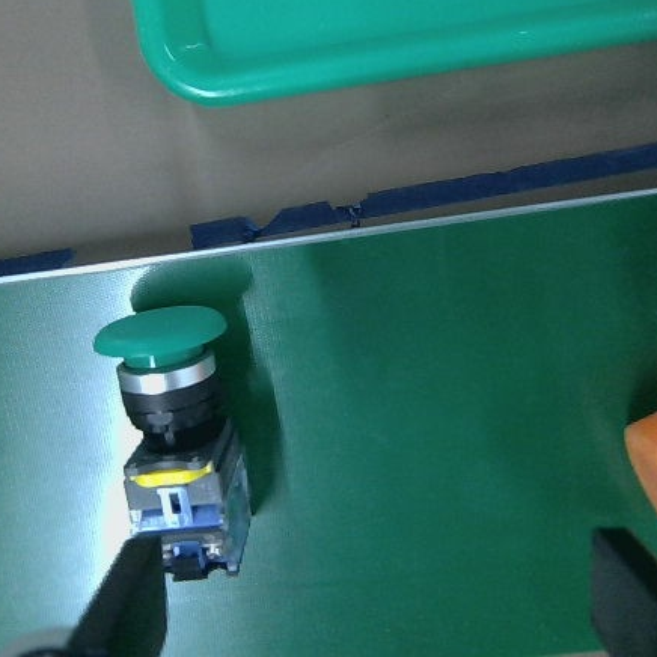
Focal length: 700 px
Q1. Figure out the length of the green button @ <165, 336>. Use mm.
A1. 39mm

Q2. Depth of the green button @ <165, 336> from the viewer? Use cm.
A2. 20.5cm

